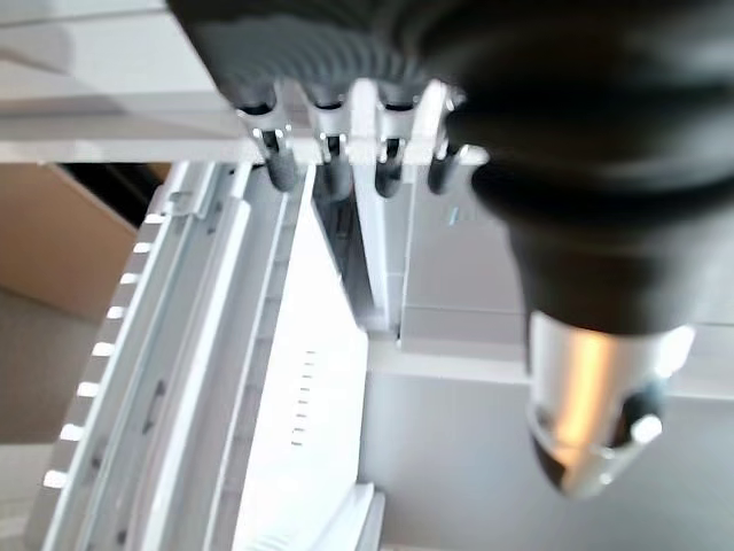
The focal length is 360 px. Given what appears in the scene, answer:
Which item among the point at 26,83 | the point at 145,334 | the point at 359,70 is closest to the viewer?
the point at 359,70

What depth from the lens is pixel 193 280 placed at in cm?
28.3

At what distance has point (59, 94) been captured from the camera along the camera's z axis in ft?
0.679

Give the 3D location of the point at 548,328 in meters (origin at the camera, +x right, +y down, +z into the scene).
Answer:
(0.035, 0.007, 0.072)

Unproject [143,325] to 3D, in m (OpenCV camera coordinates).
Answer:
(-0.169, 0.021, 0.264)

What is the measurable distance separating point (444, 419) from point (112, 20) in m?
0.854

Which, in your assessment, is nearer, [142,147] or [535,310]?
[535,310]

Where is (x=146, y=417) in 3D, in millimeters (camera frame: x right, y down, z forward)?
(-151, 80, 239)

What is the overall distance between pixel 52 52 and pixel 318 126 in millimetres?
158

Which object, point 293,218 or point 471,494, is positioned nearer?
point 293,218

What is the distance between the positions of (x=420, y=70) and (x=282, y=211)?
0.857 ft

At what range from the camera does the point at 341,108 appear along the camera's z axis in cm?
13.9

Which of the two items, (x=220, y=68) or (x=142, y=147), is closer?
(x=220, y=68)

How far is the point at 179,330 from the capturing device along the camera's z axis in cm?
26.2

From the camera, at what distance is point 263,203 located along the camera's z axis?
313 mm

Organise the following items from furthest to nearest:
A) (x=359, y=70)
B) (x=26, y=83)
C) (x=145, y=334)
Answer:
(x=145, y=334), (x=26, y=83), (x=359, y=70)

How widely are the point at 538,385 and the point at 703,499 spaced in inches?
39.19

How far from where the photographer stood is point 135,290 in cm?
27.5

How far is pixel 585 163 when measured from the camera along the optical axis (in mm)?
50

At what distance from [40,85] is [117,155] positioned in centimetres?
5.4

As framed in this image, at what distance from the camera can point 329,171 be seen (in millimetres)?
172

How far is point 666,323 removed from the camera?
0.202ft

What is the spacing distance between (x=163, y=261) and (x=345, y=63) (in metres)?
0.279
